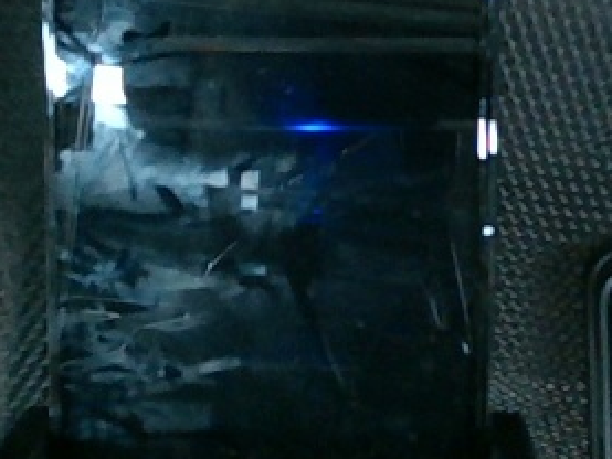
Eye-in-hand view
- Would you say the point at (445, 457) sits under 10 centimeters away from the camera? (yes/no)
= no
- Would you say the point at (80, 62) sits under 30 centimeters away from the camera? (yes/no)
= yes
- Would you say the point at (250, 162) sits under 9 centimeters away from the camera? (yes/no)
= no
